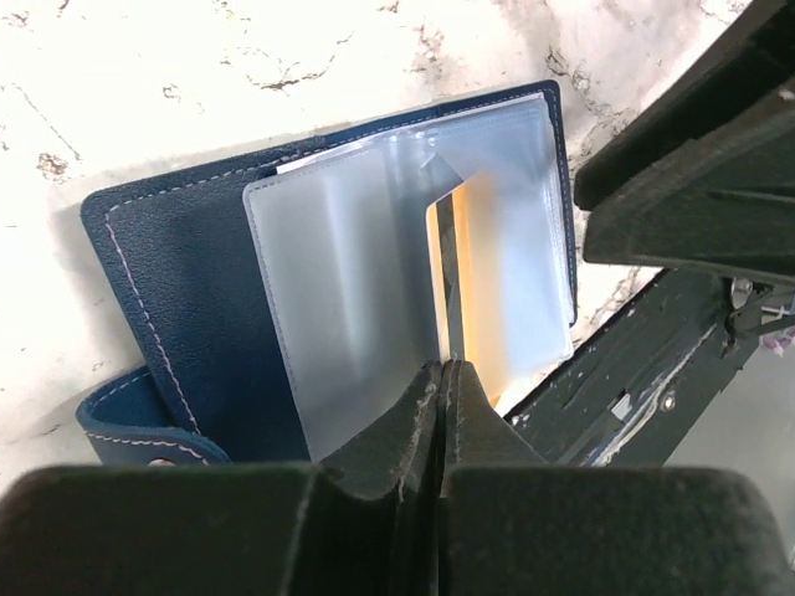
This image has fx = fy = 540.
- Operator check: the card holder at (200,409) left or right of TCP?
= left
